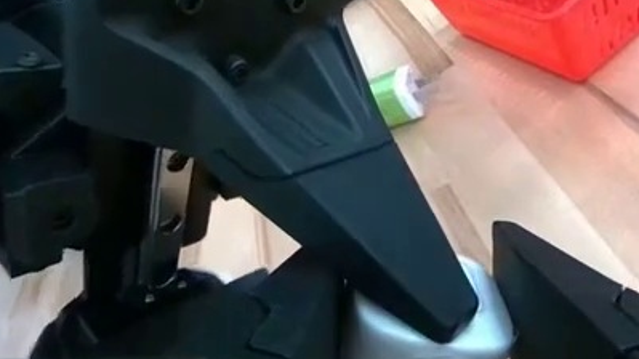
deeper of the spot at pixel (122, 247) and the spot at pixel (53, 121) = the spot at pixel (122, 247)
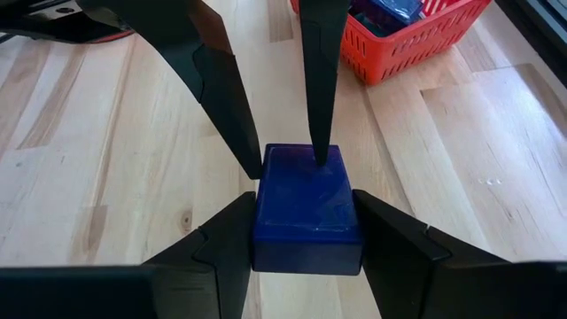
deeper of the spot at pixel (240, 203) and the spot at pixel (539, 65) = the spot at pixel (539, 65)
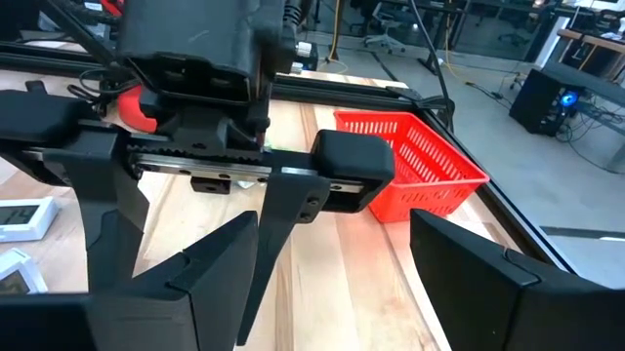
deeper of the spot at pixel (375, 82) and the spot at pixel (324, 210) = the spot at pixel (375, 82)
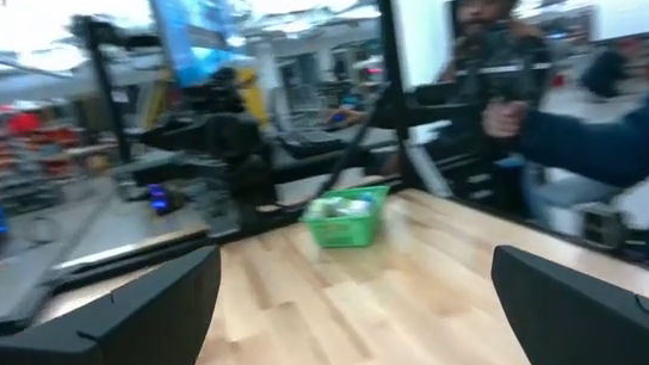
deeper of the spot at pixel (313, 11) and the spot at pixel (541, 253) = the spot at pixel (313, 11)
